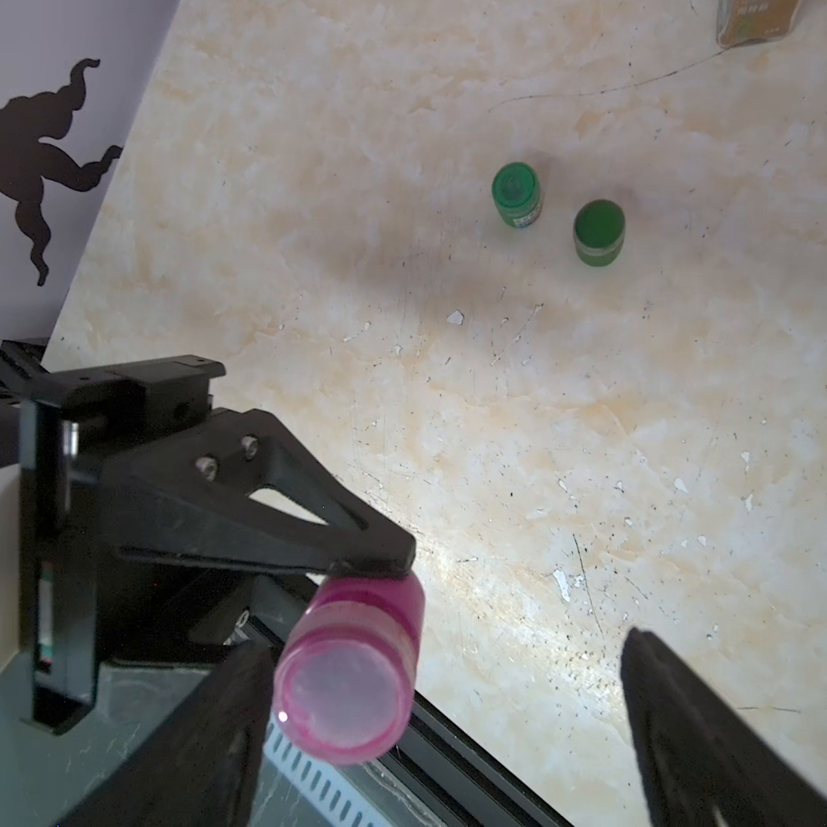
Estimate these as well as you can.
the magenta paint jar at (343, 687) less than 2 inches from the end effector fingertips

Yep.

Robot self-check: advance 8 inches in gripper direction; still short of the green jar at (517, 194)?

Yep.

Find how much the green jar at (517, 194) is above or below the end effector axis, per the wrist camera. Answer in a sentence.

On the wrist cam picture, the green jar at (517, 194) is away from where the fingers aim, vertically, by 2.4 inches up.

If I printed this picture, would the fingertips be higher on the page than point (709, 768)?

Yep.

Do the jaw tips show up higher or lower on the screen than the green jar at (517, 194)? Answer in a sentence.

The jaw tips are lower in the image.

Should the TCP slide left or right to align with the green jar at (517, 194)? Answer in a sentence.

Compared with the jaws, the green jar at (517, 194) is off to the right.

